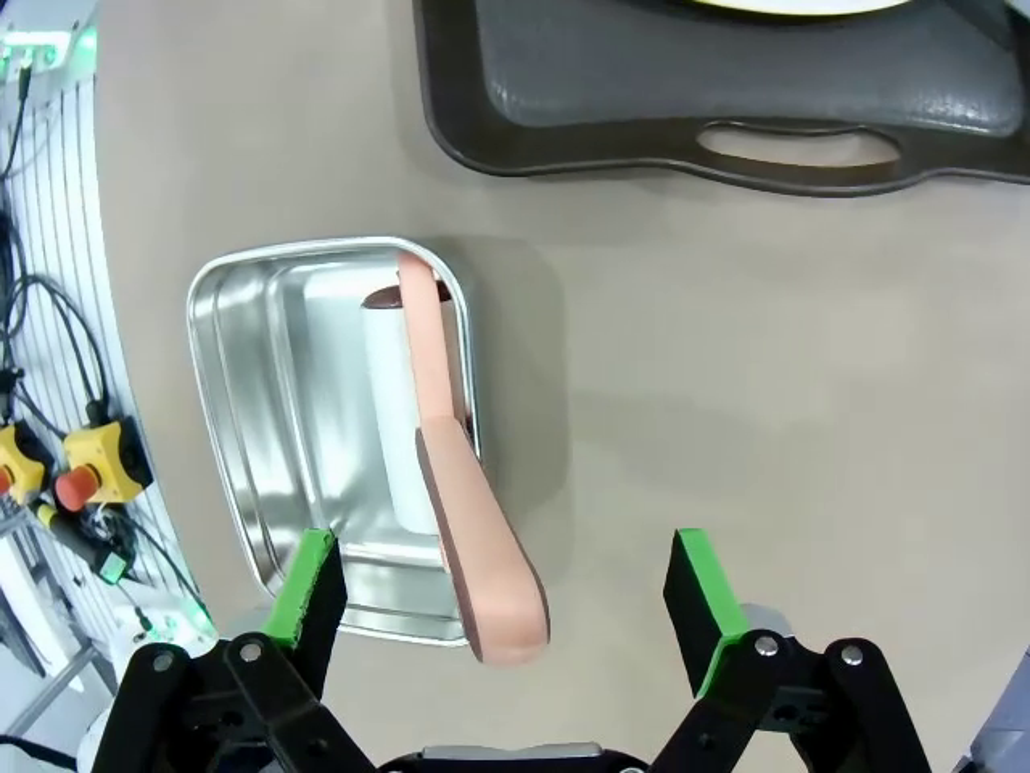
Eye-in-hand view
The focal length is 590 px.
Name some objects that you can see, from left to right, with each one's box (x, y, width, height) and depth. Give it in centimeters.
- silver metal tray: [187, 237, 293, 409]; 27.9 cm
- black plastic tray: [415, 0, 615, 196]; 22.1 cm

